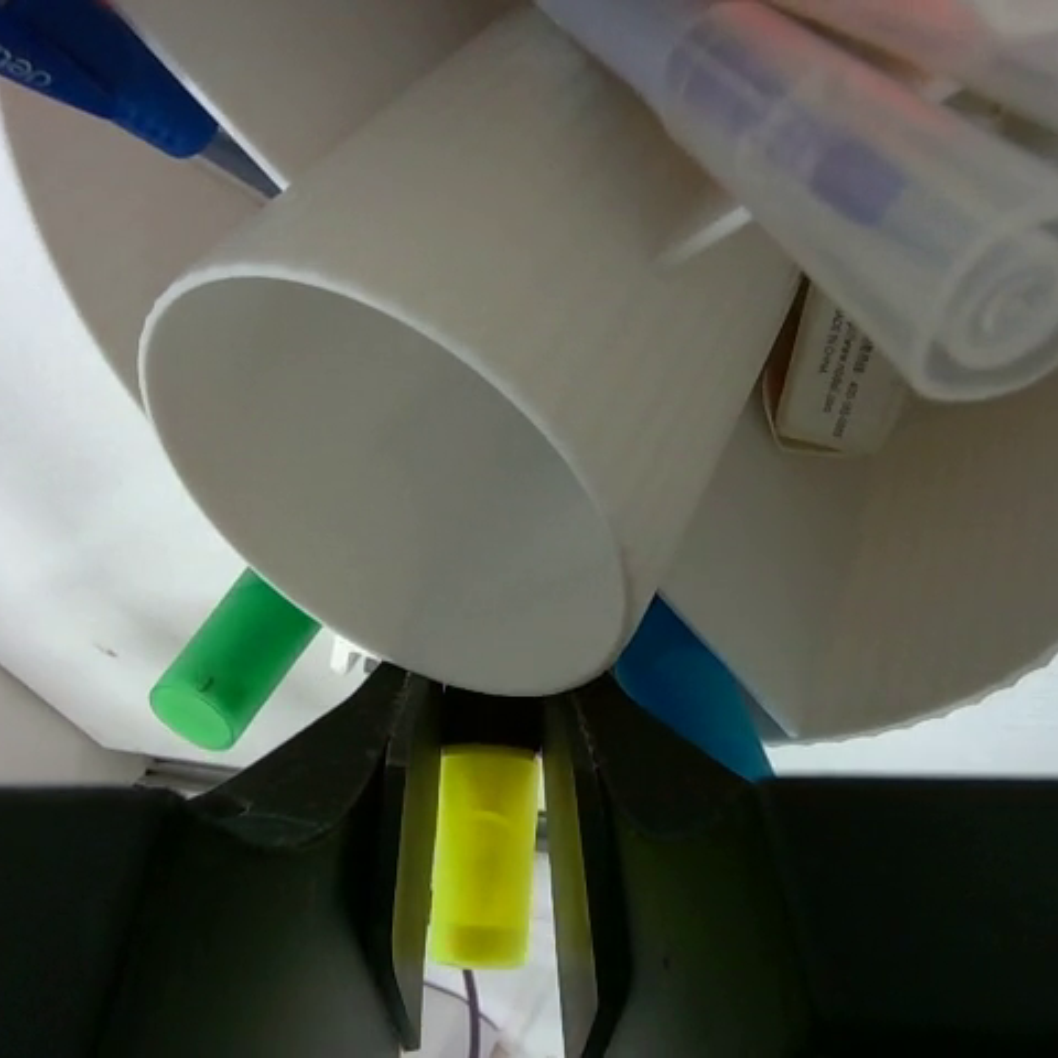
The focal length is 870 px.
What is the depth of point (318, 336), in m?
0.110
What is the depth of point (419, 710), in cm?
10.6
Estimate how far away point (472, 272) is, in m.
0.075
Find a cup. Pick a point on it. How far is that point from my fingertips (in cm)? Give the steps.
Where the fingertips would meet: at (490, 647), depth ≈ 14.9 cm
Cup: at (358, 402), depth ≈ 12.1 cm
Forward = object depth - fingertip depth = 12.1 - 14.9 = -2.8 cm
Right of the fingertips ≈ -1.8 cm
Down from the fingertips ≈ -3.8 cm
Total distance = √(forward² + right² + down²) = √((-2.8)² + (-1.8)² + (-3.8)²) = 5.1 cm
